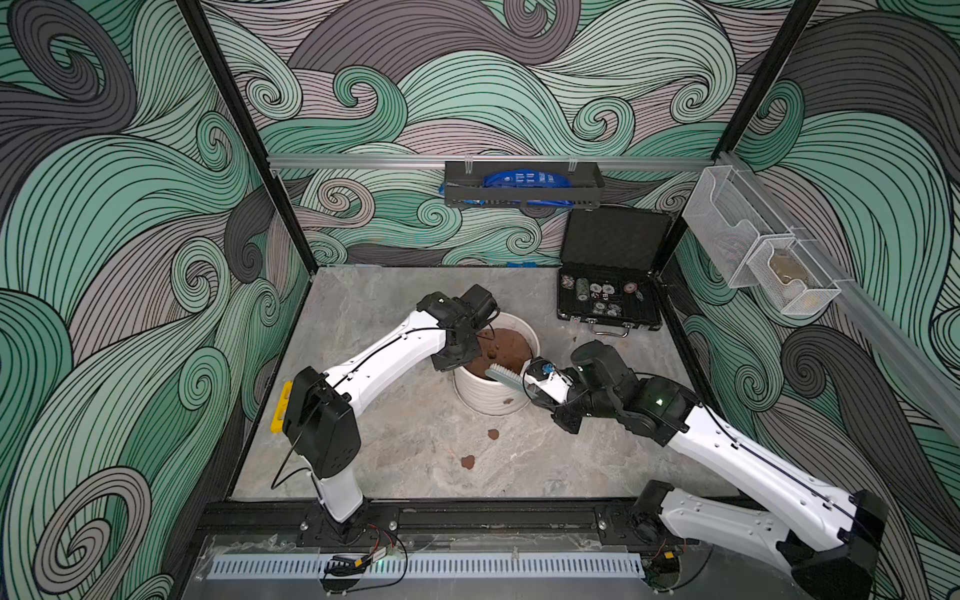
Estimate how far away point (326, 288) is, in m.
1.175
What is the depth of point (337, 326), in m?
1.075
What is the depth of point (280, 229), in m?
1.077
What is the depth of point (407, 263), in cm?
126.0
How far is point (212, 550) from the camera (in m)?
0.714
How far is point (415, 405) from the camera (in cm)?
91.8
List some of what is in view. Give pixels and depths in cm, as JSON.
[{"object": "blue item in tray", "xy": [537, 178], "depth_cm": 94.0}, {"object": "white slotted cable duct", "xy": [220, 564], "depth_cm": 70.6}, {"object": "open black tool case", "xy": [607, 283], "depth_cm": 117.7}, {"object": "black base rail", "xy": [551, 523], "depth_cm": 75.9}]
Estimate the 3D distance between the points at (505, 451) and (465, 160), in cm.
72.6
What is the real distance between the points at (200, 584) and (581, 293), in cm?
109.6
